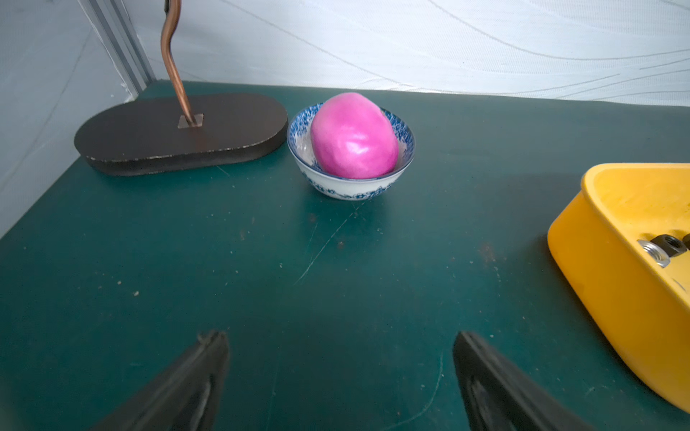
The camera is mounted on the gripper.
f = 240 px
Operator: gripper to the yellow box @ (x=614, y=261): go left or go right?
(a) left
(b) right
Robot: (b)
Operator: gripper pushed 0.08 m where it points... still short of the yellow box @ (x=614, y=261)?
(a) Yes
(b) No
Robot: (b)
